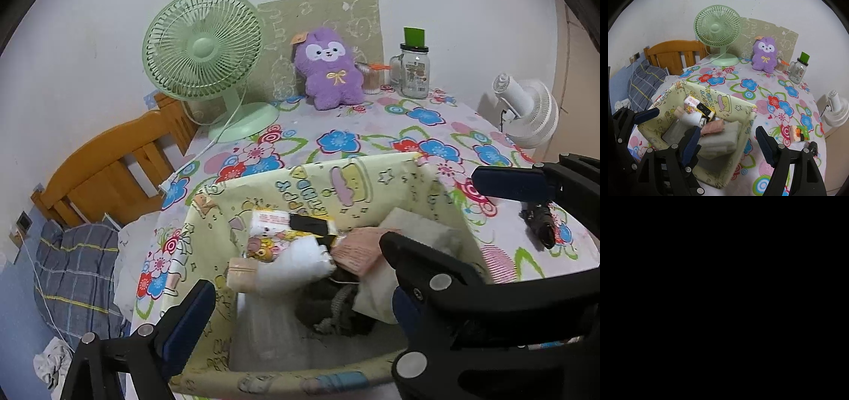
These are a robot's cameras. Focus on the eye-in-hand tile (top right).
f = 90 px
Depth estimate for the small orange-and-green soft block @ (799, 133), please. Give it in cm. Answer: ~19.6 cm
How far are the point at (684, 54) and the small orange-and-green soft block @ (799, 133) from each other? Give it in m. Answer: ~0.859 m
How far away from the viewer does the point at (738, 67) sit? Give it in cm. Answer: ~47.7 cm
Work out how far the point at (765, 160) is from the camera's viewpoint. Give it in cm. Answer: ~17.5 cm
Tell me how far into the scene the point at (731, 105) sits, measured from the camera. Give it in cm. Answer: ~18.7 cm
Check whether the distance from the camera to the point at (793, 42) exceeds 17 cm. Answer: Yes
